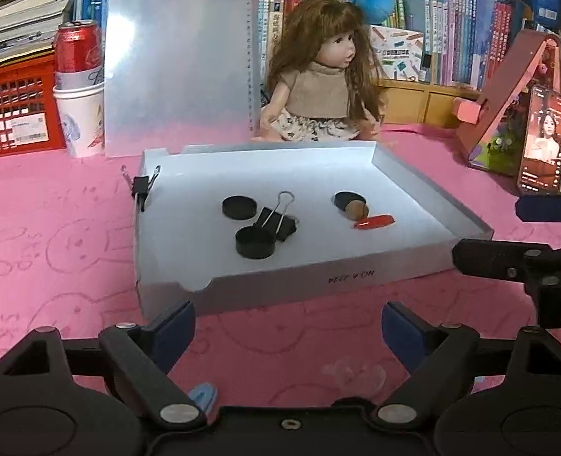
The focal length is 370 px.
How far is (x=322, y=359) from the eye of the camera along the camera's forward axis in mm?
221

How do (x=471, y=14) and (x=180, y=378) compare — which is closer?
(x=180, y=378)

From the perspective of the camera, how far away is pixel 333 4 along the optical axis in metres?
0.442

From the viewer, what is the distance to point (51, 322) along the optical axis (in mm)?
217

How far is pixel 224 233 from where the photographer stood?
321 millimetres

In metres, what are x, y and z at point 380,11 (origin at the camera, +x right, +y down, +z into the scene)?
(0.166, -0.364, 0.534)

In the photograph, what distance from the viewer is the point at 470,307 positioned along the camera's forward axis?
0.266m

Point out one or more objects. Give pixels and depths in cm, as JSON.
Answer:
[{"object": "phone", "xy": [544, 139], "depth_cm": 42.8}, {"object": "doll", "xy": [326, 82], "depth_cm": 50.5}, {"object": "leaning translucent clipboard", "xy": [179, 47], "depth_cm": 45.7}, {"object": "brown nut", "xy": [358, 210], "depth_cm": 35.2}, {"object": "black binder clip", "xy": [277, 222], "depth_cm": 32.3}, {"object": "shallow white cardboard box", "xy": [293, 286], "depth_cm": 25.0}]

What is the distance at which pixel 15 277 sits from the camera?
9.69 inches

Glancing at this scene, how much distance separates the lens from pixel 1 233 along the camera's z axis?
291mm

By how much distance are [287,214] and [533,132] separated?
1.258 feet

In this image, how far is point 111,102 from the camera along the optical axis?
0.430m

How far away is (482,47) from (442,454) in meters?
0.848

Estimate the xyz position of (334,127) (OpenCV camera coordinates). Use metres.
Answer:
(0.083, -0.155, 0.552)

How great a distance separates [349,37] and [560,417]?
1.724ft

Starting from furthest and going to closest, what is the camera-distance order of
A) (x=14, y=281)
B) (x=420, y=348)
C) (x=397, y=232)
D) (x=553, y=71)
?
(x=553, y=71) > (x=397, y=232) > (x=14, y=281) > (x=420, y=348)

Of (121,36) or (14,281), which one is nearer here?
(14,281)

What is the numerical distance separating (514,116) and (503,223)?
0.678 feet
